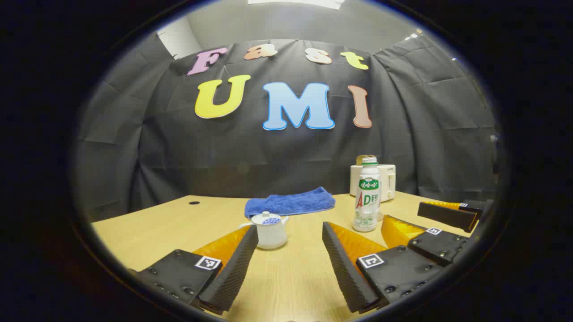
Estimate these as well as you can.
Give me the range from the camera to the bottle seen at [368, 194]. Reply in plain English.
About 28.5cm from the camera.
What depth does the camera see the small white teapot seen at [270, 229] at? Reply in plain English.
It's 25.8cm away.
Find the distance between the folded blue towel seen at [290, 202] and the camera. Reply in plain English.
Estimated at 54.3cm.
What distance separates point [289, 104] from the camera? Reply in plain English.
The camera is 69.3cm from point [289, 104].
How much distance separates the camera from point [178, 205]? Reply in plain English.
I'd say 50.3cm.
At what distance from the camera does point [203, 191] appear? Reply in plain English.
Point [203, 191] sits about 70.7cm away.
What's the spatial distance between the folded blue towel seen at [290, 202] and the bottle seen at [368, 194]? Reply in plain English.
It's about 32.3cm.
